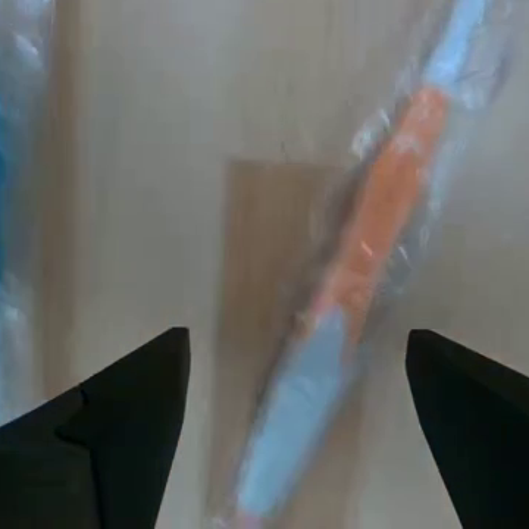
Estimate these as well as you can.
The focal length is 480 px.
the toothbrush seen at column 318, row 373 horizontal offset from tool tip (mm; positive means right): 5
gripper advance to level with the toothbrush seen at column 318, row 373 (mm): 5
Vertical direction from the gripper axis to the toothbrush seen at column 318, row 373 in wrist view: down
